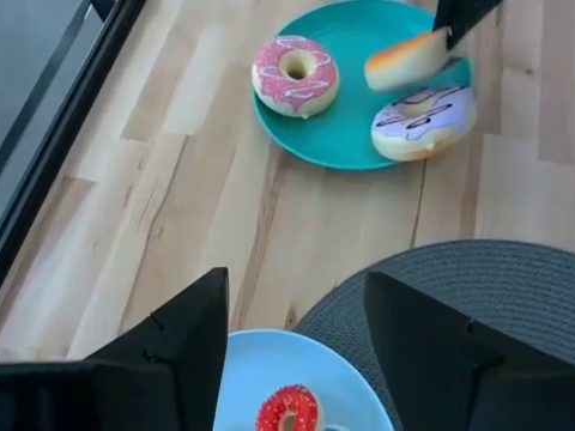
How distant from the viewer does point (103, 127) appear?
1.338 ft

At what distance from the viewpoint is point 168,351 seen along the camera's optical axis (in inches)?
2.37

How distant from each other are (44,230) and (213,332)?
36.3 centimetres

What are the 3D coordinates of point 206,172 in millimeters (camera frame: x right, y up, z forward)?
(-78, 41, 370)

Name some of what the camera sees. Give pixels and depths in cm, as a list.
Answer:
- light blue plate (238, 383): 28.8 cm
- red-iced mini donut (288, 411): 25.8 cm

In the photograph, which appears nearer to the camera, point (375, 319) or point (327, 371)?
point (375, 319)

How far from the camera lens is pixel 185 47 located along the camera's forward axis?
43.7 centimetres

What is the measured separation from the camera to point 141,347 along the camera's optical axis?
0.061 m

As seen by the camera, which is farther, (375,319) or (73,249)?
(73,249)

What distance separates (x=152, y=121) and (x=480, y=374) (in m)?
0.402

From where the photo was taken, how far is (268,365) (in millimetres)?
290

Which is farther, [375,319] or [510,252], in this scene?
[510,252]

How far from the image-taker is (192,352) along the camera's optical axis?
2.59 inches

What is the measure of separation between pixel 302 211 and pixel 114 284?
180 millimetres

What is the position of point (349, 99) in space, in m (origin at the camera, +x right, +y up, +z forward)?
(0.059, 0.111, 0.376)

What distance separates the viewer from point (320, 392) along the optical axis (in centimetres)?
28.1

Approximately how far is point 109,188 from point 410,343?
0.362 m

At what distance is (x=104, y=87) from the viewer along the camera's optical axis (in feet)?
1.407
